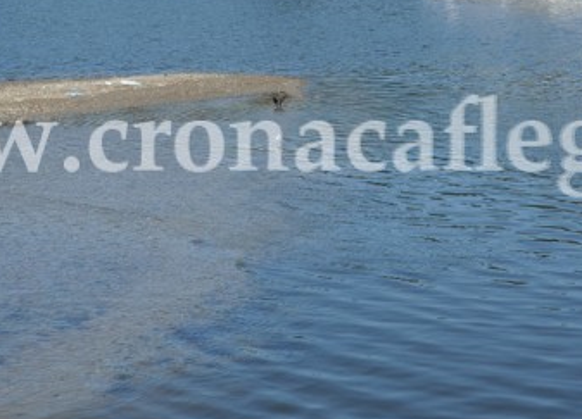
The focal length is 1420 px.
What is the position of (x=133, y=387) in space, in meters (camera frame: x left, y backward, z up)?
(1.57, -14.30, -1.77)

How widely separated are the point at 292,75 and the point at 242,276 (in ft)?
77.2

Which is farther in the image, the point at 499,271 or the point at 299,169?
the point at 299,169

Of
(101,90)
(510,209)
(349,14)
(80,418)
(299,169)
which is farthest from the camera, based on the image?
(349,14)

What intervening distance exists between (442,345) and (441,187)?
9.42m

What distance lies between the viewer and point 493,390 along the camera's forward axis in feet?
44.8

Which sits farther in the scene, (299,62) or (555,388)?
(299,62)

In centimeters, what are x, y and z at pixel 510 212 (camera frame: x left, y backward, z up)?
(-342, -2204, -5)

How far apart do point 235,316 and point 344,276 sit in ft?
6.99

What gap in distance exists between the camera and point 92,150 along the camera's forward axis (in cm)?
2902

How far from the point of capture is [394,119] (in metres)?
32.7

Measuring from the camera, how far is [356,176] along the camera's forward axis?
83.8 feet

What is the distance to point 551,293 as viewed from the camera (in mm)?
17119

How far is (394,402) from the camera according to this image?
13.4 meters

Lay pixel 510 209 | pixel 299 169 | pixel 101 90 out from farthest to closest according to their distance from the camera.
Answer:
pixel 101 90, pixel 299 169, pixel 510 209

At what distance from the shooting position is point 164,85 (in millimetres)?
38949

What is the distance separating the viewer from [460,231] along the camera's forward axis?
20.8 meters

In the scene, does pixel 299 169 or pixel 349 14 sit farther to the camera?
pixel 349 14

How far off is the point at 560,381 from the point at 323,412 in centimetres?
239

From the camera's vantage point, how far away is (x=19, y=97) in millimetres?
36903

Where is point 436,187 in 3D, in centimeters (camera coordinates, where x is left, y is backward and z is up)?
(-251, -2439, 39)

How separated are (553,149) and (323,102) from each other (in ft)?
29.4

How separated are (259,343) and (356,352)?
3.76 ft
